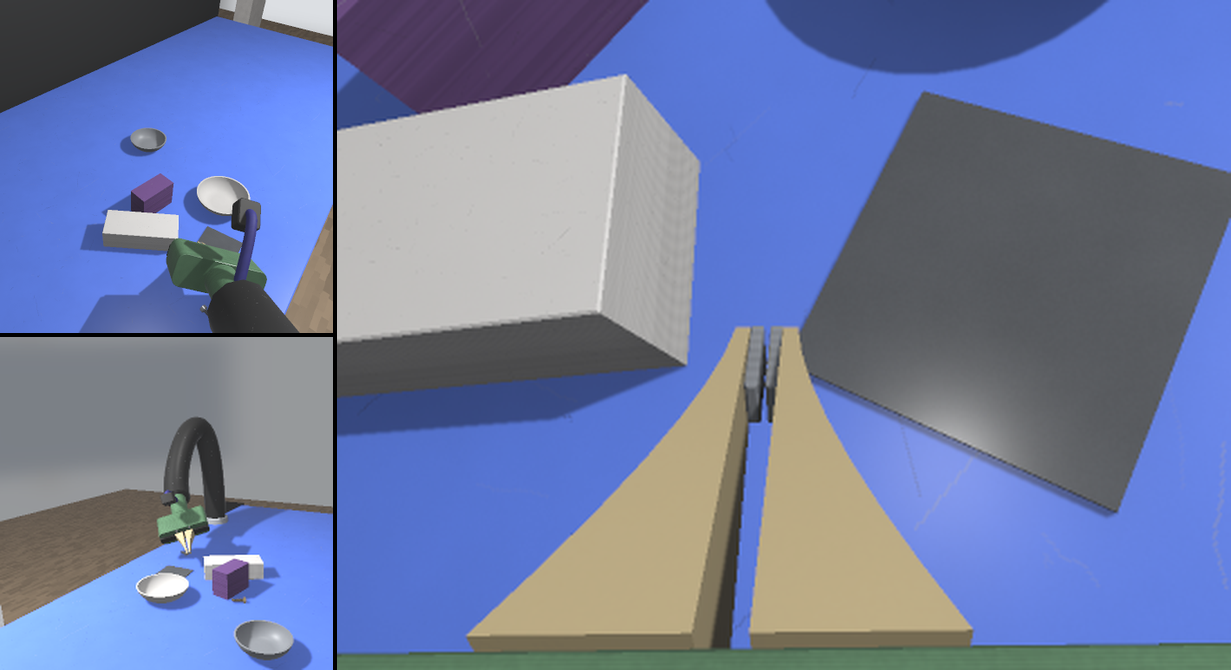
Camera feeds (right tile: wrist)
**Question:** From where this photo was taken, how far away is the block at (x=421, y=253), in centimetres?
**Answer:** 16.4cm.

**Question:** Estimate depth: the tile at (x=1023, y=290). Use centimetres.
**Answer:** 15.6cm.

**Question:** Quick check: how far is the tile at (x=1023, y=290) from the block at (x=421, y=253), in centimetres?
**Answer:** 12.6cm.

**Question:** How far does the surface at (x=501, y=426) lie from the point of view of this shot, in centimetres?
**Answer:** 19.1cm.

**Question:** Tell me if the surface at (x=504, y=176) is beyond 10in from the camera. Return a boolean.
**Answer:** False

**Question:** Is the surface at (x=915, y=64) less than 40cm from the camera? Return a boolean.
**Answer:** True

